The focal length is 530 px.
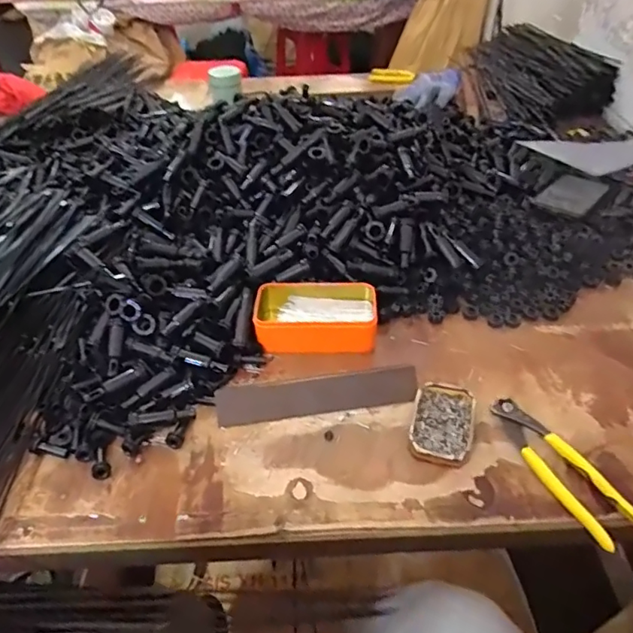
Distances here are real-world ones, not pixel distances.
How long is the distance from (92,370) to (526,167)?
70.6 cm

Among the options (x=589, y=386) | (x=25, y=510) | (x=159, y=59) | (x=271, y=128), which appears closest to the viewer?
(x=25, y=510)

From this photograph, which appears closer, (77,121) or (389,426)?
(389,426)

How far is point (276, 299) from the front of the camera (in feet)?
2.197

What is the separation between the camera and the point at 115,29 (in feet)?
6.751

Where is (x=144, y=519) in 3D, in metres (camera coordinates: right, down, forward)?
(-0.159, 0.188, 0.490)

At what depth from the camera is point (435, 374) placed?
596mm

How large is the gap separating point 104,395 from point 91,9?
1.985 metres

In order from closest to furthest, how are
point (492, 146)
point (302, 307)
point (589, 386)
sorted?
point (589, 386), point (302, 307), point (492, 146)

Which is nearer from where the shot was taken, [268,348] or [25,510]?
[25,510]

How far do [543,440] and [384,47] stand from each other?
2.008m

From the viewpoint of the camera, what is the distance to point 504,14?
1.405 metres

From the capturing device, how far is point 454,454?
50.4 centimetres

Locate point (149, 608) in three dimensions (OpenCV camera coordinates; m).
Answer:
(-0.103, 0.181, 0.328)

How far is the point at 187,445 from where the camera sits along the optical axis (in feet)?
1.784

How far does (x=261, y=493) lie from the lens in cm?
50.7

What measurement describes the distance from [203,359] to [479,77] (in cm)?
96.0

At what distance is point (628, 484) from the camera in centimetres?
48.6

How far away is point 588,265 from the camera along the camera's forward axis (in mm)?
698

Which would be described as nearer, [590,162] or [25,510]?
[25,510]

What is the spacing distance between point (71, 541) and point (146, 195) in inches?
19.42

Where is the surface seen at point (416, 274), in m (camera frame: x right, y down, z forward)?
(0.128, -0.054, 0.676)

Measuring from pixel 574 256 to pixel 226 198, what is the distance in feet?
1.622
